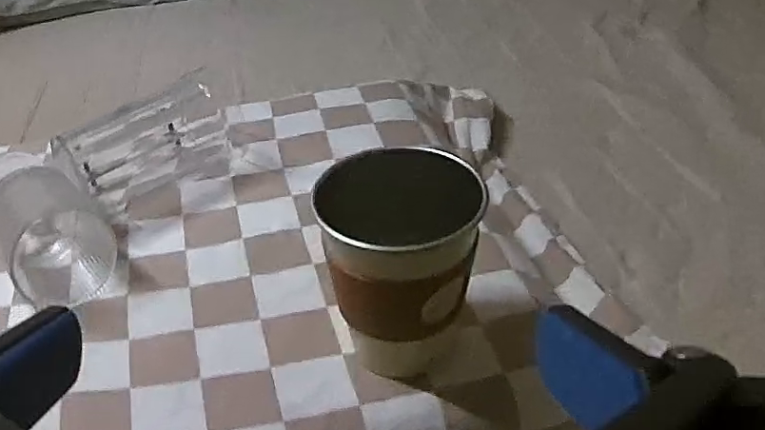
1. Swinging the camera left or right would put the checkered cloth at <217, 383> closer to the centre of view. Which is it?
left
2. If the checkered cloth at <217, 383> were knocked straight sideways toward the farther of the photo's left and right edges, which edge would it head for, left or right?
right
